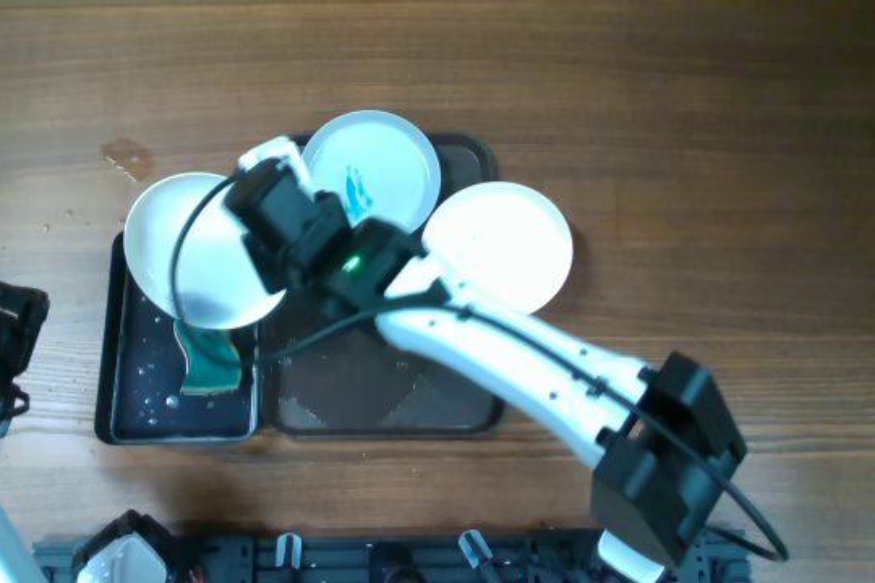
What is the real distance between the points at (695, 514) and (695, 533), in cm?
1.3
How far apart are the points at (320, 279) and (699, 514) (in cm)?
29.3
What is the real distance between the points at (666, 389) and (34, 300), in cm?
51.4
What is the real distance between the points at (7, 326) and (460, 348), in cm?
39.6
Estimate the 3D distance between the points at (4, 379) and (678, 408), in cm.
53.4
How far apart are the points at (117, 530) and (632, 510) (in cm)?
47.4
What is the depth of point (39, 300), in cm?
64.8
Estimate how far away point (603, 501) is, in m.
0.45
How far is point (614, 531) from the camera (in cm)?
49.7
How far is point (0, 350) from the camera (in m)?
0.64
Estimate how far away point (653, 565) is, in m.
0.60
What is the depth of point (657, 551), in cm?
46.5
